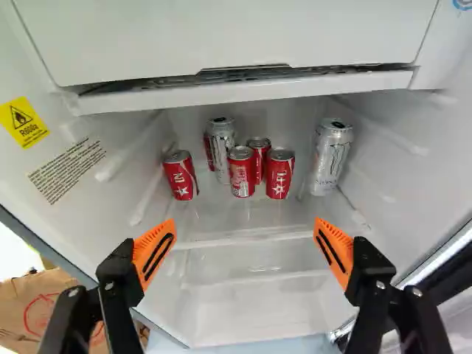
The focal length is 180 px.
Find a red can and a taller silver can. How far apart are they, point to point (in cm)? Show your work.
Red can: at (181, 174), depth ~ 35.5 cm
Taller silver can: at (329, 157), depth ~ 32.5 cm
Gap across the image ~ 28.6 cm
Depth gap = 35.5 - 32.5 = 3.0 cm
Total distance = sqrt(gap across the image**2 + depth gap**2) = sqrt(28.6**2 + 3.0**2) = 28.8 cm
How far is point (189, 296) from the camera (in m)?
0.475
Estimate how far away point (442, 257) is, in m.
0.211
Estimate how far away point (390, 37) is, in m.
0.149
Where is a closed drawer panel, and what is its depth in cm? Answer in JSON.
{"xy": [243, 37], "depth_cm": 13.9}
